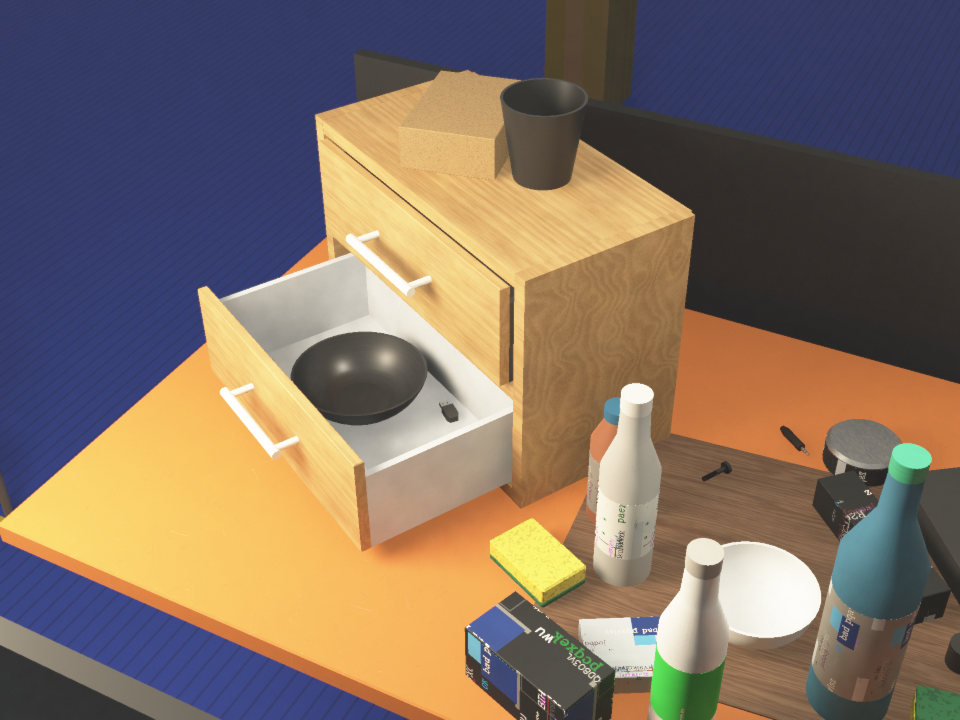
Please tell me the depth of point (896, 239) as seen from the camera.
1.55 meters

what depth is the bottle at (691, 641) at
1.05 meters

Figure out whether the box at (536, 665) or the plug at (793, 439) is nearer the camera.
the box

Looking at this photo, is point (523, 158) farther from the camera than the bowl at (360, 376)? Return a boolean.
false

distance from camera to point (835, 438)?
1.42 meters

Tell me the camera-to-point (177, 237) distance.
3.61 meters

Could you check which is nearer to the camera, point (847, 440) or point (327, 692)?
point (847, 440)

